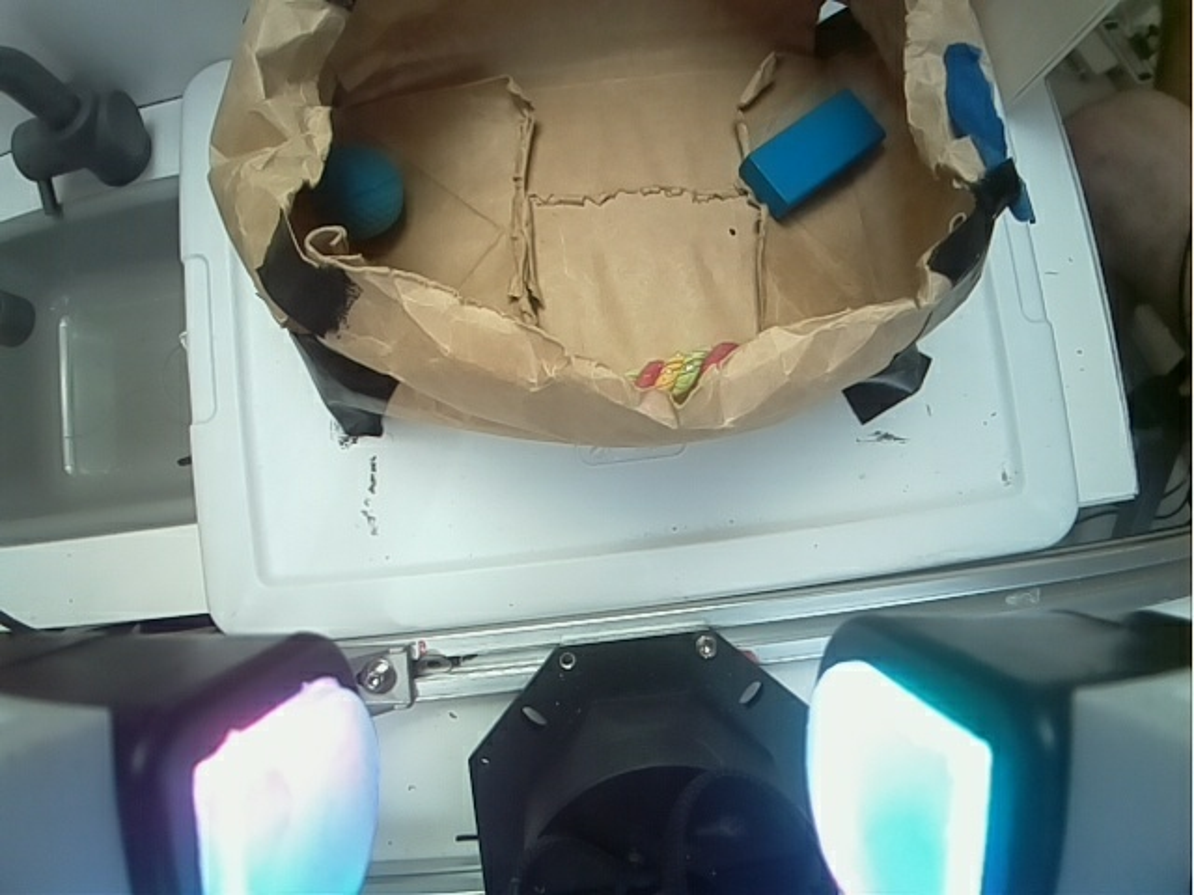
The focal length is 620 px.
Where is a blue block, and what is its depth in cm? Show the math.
Pixel: (812, 153)
Edge pixels: (791, 125), (833, 182)
Size in pixels = √((833 - 791)² + (182 - 125)²) = 71 px
Actual size ≈ 3.2 cm
Distance = focal length · actual size / size in pixels = 620 · 3.2 / 71 = 27.9 cm
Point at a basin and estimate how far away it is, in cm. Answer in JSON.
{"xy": [116, 401], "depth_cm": 32.6}
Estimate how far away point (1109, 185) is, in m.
0.343
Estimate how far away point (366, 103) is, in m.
0.286
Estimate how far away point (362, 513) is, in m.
0.281
